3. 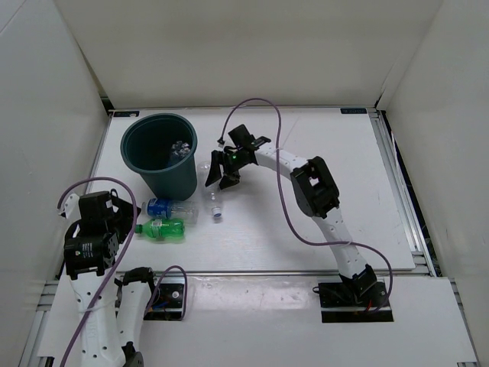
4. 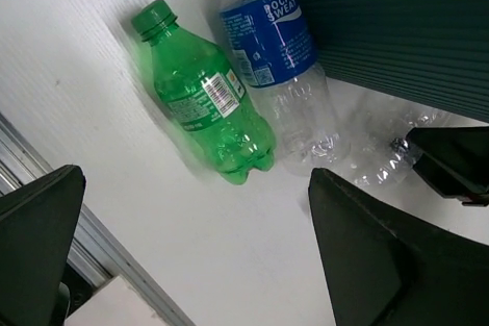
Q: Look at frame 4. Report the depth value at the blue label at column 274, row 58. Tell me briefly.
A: Its depth is about 32.0 cm.
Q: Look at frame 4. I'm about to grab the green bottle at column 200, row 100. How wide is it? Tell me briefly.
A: I'd put it at 5.9 cm.
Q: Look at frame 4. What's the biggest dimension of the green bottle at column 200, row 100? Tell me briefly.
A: Around 15.2 cm long.
